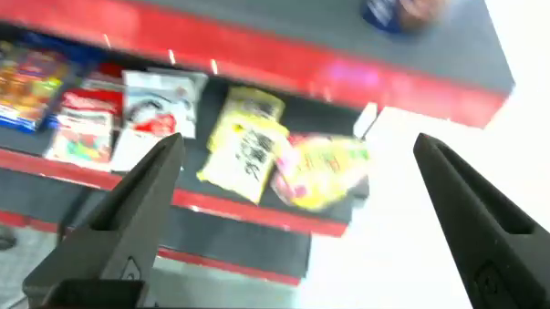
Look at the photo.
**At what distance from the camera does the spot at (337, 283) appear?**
103.9 cm

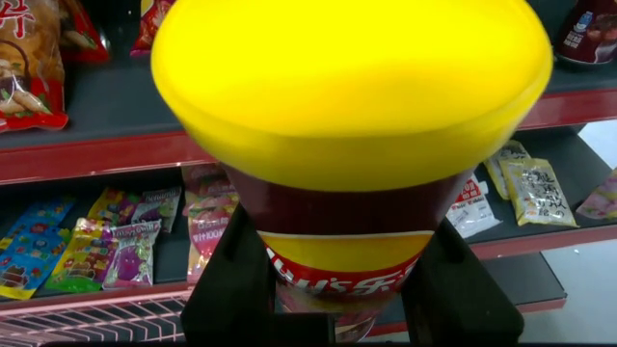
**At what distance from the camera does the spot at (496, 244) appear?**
70.7 cm

